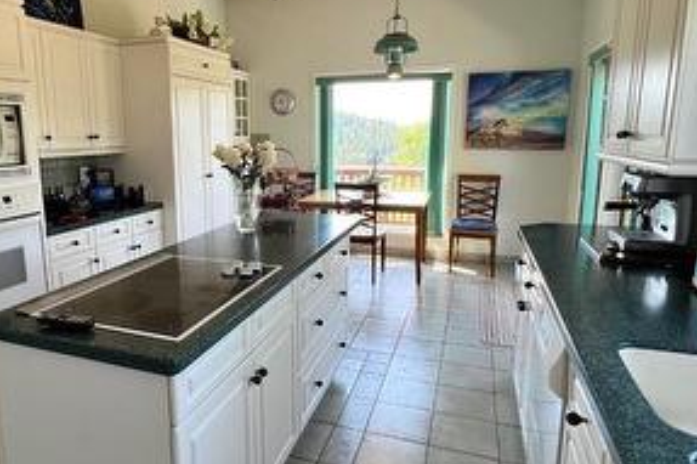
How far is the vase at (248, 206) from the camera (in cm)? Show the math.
Edges: (248, 185), (247, 234)
Actual size ≈ 24.4 cm
Size in pixels = √((248 - 247)² + (234 - 185)²) = 49 px
Focal length ≈ 500 px
Depth = focal length × actual size / size in pixels = 500 × 24.4 / 49 = 249.0 cm
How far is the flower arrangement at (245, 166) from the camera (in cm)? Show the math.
Edges: (212, 155), (277, 155)
Actual size ≈ 30.3 cm
Size in pixels = 277 - 212 = 65 px
Depth = focal length × actual size / size in pixels = 500 × 30.3 / 65 = 233.1 cm
